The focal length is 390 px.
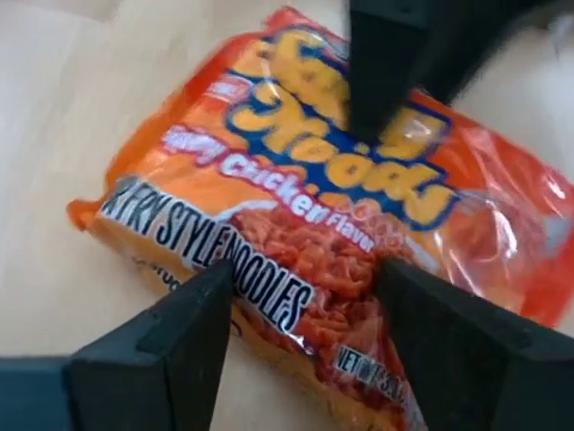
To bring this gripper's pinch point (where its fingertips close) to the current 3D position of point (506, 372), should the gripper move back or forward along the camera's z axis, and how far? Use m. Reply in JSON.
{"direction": "back", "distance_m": 0.048}

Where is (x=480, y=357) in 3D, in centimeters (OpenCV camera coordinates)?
(3.3, 2.4, 6.7)

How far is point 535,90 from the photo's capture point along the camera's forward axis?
21.7 centimetres

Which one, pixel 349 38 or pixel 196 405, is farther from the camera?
pixel 349 38

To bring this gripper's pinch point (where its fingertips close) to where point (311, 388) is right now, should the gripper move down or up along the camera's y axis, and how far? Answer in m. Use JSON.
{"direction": "down", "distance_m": 0.030}

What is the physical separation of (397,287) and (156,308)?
5.8 cm

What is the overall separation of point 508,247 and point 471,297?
4.3 cm

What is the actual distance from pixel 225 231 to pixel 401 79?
64 millimetres

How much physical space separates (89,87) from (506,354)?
0.165 m

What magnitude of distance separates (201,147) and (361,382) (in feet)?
0.261

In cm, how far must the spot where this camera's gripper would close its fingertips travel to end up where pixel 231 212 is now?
2.9

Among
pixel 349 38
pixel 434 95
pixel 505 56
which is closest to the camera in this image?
pixel 349 38

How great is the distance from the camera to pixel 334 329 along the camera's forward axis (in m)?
0.103

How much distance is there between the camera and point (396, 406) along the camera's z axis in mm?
102

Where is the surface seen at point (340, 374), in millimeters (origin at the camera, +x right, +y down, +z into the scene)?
(14, 41, 101)

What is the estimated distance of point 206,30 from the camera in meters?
0.185

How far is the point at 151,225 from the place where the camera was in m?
0.108

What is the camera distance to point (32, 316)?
0.367ft

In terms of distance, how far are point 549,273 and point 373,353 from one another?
5.6cm

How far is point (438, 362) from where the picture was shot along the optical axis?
8.1 cm

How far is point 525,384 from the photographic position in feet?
0.189

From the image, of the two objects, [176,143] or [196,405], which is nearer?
[196,405]

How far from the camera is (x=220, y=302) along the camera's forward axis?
8.9 centimetres

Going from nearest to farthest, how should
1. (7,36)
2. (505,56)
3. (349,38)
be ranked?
(349,38) → (7,36) → (505,56)

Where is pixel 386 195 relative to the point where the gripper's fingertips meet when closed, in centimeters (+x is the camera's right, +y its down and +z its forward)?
(2.4, -2.4, 0.6)

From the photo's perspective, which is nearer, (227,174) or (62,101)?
(227,174)

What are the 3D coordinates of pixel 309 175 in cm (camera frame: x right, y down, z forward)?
(0.6, -1.2, 11.7)
